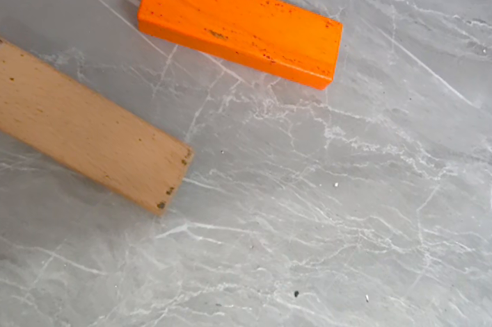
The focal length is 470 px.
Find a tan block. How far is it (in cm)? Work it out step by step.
Pixel: (68, 124)
Opposite edges: (53, 159), (91, 89)
Size in the image = sqrt((91 - 53)^2 + (159 - 89)^2) = 80 px
True size: about 2.9 cm
Depth = focal length * true size / size in the image = 470 * 2.9 / 80 = 17.0 cm
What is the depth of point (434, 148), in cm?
24.0
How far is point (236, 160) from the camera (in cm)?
21.0
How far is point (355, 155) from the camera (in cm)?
22.7
